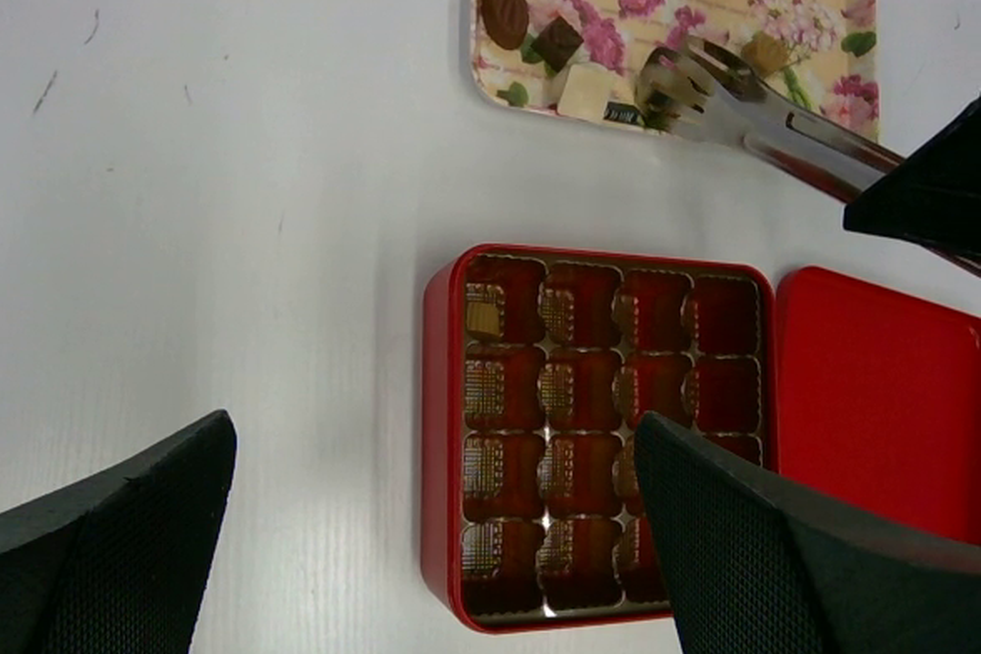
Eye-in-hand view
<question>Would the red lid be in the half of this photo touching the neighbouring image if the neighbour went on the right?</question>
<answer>yes</answer>
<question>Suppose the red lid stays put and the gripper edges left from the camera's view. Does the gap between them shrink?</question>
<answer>no</answer>
